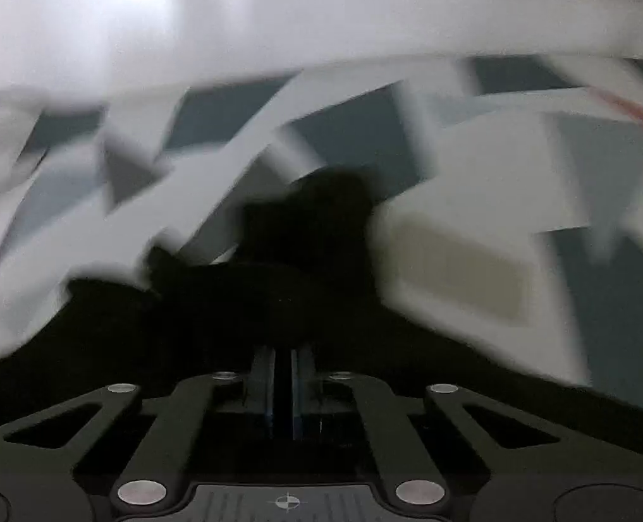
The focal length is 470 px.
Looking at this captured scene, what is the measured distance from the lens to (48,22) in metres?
0.385

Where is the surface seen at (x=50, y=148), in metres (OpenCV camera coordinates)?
(-0.273, -0.113, 0.412)

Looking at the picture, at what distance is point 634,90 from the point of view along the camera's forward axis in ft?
1.263

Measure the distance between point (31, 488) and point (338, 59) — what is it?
1.443 ft

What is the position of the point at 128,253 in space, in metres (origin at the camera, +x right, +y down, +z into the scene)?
(-0.128, -0.004, 0.295)

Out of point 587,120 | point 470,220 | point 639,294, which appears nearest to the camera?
point 639,294

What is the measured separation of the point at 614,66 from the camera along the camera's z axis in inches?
15.78

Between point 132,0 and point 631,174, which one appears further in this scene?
point 132,0

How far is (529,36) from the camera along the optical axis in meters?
0.393

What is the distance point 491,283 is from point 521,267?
0.075 ft

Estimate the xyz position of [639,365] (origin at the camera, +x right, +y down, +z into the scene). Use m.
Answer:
(0.168, 0.056, 0.203)

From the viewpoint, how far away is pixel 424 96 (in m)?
0.392

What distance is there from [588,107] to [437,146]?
0.169 metres

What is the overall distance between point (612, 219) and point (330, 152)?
0.210 m

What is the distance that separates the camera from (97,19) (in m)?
0.388

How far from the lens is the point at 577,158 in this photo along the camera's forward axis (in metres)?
0.318

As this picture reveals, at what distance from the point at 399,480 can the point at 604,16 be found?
49.4 cm

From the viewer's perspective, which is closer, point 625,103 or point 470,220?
point 470,220

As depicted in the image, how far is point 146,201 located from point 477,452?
0.312 metres

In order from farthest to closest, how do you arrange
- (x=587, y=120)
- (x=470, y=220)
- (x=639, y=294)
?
(x=587, y=120), (x=470, y=220), (x=639, y=294)

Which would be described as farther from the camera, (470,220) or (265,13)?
(265,13)

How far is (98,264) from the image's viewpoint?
11.44 inches

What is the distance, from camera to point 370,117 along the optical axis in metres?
0.376
